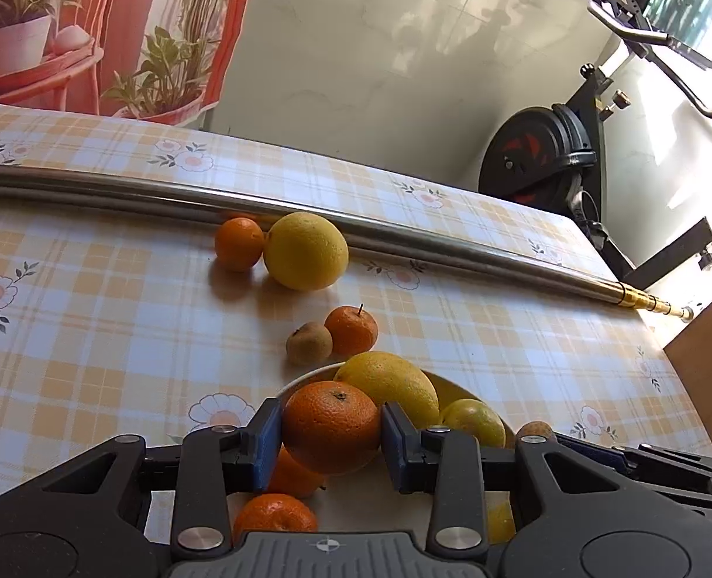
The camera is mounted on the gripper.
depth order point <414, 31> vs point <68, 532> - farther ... point <414, 31>
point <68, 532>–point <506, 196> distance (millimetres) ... 1441
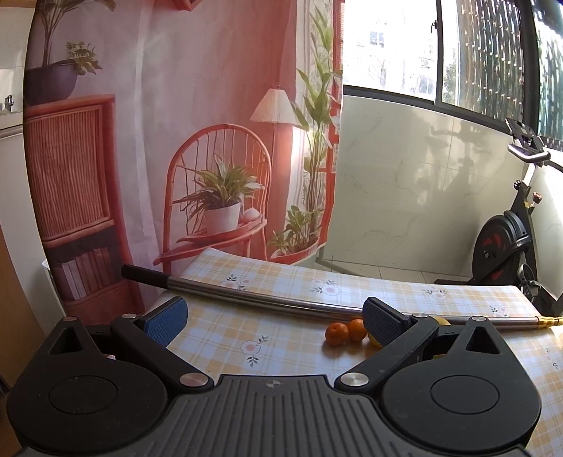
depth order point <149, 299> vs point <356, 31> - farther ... point <356, 31>
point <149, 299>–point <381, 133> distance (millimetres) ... 1322
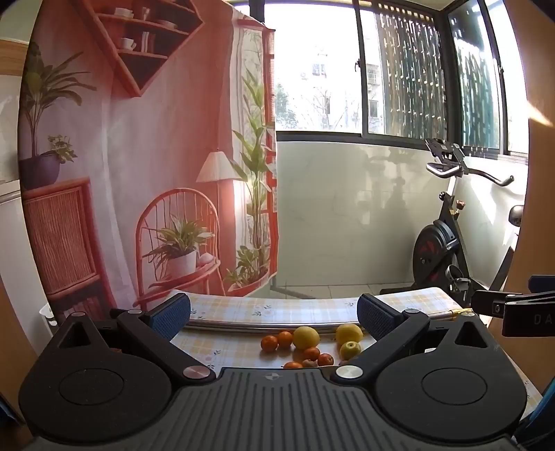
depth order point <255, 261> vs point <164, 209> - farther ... point <255, 261>
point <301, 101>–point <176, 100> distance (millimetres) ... 1014
